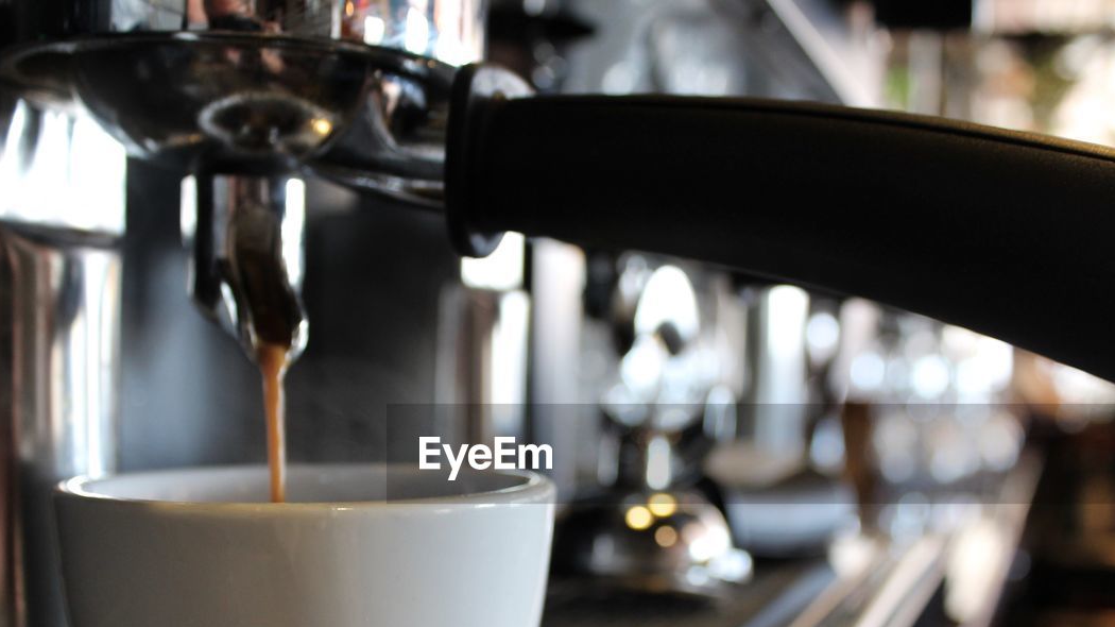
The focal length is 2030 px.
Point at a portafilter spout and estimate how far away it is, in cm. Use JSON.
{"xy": [250, 257], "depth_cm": 38.7}
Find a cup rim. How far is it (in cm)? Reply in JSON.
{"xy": [494, 495], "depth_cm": 35.0}
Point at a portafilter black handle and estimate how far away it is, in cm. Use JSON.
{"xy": [870, 218], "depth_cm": 34.7}
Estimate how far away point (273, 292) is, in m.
0.389
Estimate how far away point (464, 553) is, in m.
0.342
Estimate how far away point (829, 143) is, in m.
0.347
